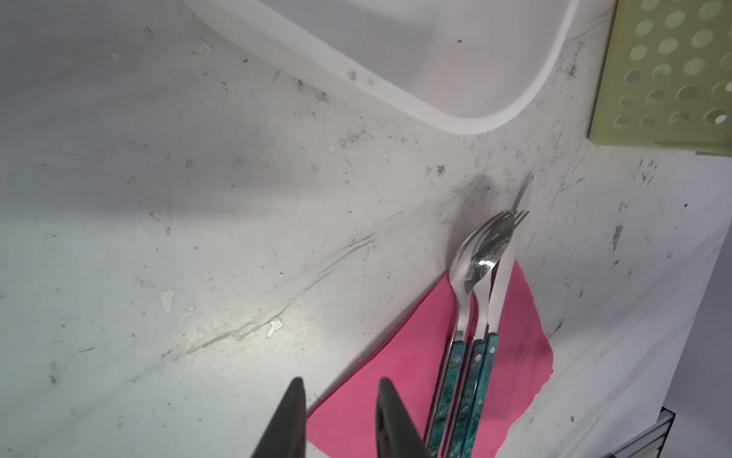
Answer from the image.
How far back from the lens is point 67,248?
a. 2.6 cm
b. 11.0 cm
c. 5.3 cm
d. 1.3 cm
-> b
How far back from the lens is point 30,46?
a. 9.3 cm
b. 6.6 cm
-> a
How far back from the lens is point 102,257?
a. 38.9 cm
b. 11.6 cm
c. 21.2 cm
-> b
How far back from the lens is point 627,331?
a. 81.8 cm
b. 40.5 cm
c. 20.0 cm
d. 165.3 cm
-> b
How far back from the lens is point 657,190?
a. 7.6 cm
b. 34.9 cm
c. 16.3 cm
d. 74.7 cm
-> b
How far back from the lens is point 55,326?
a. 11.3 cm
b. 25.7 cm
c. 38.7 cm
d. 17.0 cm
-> a
